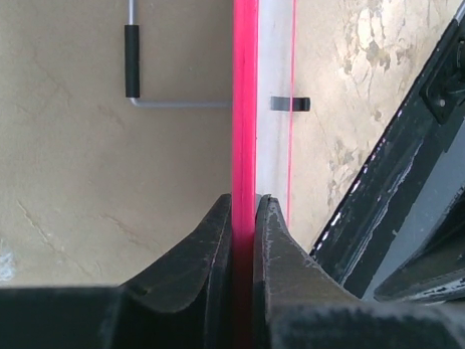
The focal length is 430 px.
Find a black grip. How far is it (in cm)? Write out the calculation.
Location: (132, 29)
Opposite edges: (132, 25), (132, 97)
Size in the image = 97 - 25 = 72 px
Actual size ≈ 5.3 cm
Distance = focal length · actual size / size in the image = 430 · 5.3 / 72 = 31.7 cm
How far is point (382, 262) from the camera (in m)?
0.549
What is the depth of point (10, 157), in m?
0.281
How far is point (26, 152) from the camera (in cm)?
28.7
